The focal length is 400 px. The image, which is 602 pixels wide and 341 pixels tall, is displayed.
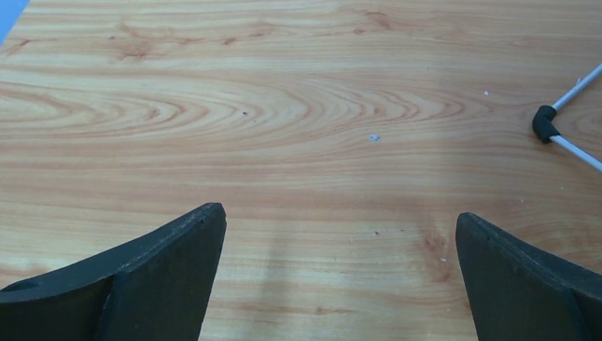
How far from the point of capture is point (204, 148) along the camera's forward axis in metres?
0.260

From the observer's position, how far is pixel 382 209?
0.225m

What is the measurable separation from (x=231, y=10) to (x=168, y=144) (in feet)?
0.406

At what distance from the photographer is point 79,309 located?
2.84 inches

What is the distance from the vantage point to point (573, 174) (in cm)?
21.9

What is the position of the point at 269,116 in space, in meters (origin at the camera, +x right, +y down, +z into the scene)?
(-0.020, -0.035, 0.266)

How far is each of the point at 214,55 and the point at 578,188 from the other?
253 mm

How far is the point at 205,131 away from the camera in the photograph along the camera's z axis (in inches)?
10.49

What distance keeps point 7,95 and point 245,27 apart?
173 millimetres

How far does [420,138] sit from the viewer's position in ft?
0.798

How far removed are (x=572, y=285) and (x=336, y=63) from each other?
229mm

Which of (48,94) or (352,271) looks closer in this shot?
(352,271)

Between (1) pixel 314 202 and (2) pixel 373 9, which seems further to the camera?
(2) pixel 373 9

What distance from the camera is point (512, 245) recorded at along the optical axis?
4.04 inches

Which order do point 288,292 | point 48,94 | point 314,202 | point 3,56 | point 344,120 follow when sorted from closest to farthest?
point 288,292 < point 314,202 < point 344,120 < point 48,94 < point 3,56

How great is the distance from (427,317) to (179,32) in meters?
0.263

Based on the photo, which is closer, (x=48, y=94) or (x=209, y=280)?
(x=209, y=280)

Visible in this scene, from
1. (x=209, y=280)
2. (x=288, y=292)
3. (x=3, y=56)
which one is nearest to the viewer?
(x=209, y=280)

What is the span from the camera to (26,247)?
0.796 feet

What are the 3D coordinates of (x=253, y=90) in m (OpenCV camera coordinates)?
(-0.031, -0.055, 0.278)

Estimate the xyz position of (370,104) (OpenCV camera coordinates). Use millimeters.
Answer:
(46, -43, 261)

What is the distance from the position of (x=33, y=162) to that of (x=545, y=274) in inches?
11.50

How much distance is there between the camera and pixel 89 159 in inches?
10.50
